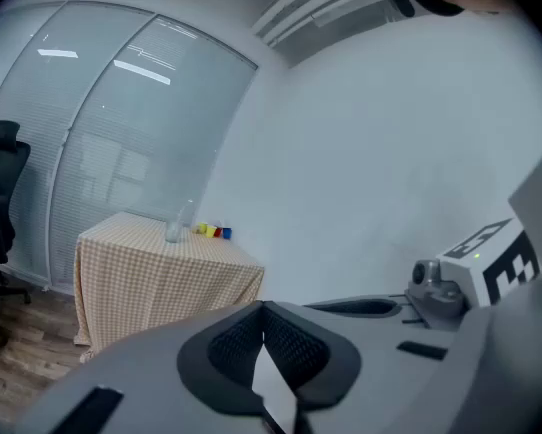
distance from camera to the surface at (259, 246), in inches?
Close to 33.2 inches.
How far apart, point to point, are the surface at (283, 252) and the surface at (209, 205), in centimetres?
About 73.6 centimetres.
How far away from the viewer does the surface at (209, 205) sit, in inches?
Close to 44.4 inches.
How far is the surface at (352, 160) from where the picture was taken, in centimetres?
Depth: 52.7 centimetres.
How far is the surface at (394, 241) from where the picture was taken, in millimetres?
The depth is 392 millimetres.
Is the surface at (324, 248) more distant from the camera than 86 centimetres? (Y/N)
N
